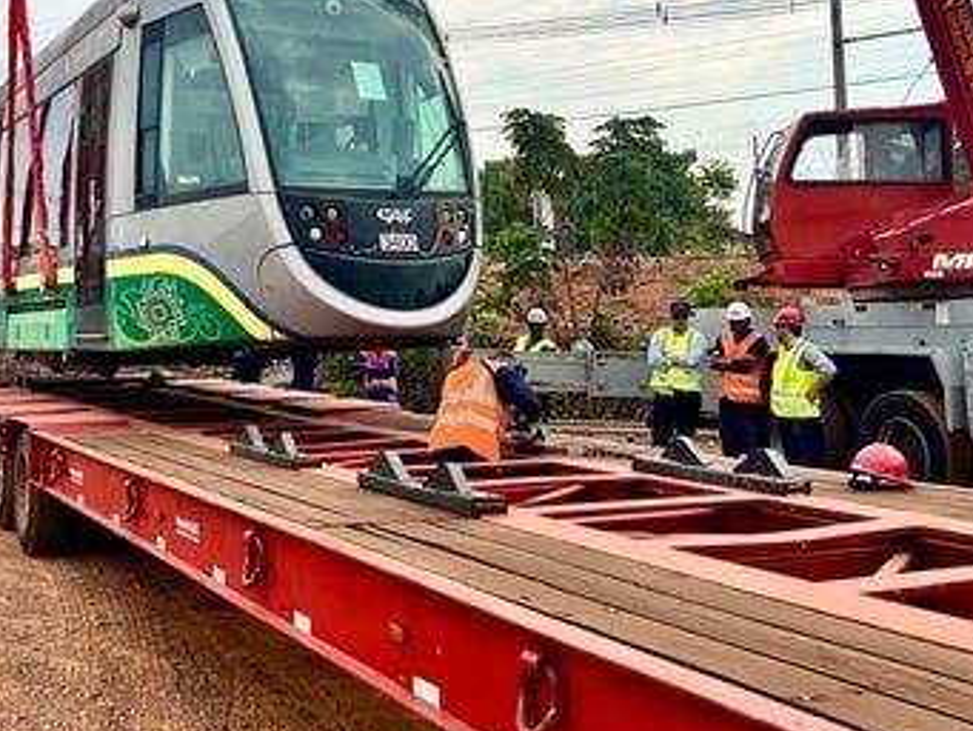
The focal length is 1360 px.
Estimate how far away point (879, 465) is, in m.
4.953
